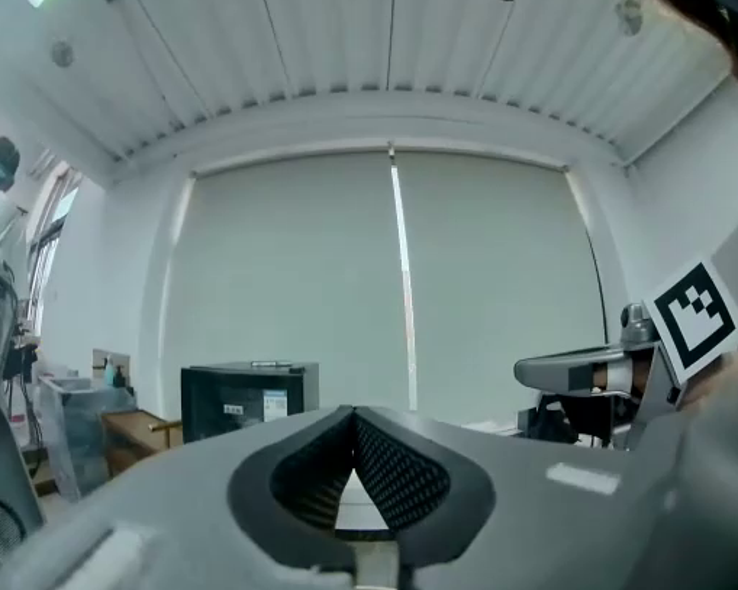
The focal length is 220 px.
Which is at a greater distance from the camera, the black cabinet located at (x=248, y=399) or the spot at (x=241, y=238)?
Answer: spot at (x=241, y=238)
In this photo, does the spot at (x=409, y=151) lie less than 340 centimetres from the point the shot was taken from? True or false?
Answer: true
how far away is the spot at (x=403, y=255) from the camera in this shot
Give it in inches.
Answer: 55.0
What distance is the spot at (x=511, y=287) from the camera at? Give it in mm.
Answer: 1393
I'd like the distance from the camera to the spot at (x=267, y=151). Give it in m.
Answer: 1.481
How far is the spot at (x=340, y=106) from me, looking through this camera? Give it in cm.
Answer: 134.2
